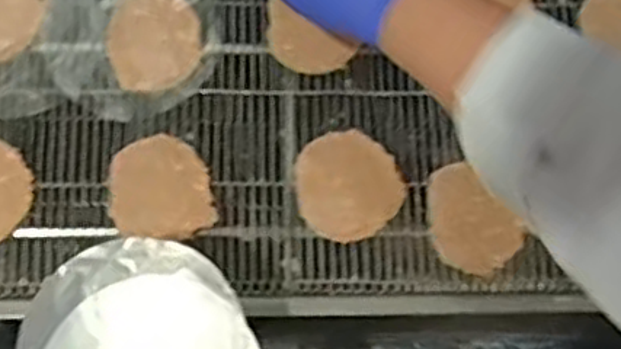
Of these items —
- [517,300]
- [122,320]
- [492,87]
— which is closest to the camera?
[492,87]

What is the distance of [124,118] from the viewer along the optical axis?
24.20 inches

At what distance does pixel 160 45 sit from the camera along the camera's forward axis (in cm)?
62.4

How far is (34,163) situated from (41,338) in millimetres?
150

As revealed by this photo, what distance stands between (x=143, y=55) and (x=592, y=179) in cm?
32.5

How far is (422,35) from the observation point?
0.479m

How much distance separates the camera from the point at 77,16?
24.84 inches

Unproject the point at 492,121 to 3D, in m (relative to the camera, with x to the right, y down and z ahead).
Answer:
(0.089, -0.026, 0.453)

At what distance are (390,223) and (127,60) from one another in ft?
0.682

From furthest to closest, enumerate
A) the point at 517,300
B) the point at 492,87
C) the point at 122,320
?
the point at 517,300 → the point at 122,320 → the point at 492,87

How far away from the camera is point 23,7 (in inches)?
24.66

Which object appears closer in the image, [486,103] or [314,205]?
[486,103]

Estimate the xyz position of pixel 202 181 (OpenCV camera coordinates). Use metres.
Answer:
(-0.070, 0.004, 0.602)

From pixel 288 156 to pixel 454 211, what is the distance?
117 mm

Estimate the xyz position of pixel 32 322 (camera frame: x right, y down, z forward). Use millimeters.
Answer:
(-148, 79, 490)

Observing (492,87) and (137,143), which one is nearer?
(492,87)

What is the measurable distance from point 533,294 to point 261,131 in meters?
0.208

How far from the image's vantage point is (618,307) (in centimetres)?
43.1

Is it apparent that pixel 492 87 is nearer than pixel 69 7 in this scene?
Yes

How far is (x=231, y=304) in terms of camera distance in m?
0.495

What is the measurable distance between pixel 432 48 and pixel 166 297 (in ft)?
0.635

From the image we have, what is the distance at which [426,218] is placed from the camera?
60.7 centimetres

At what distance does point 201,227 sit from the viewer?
1.946 ft
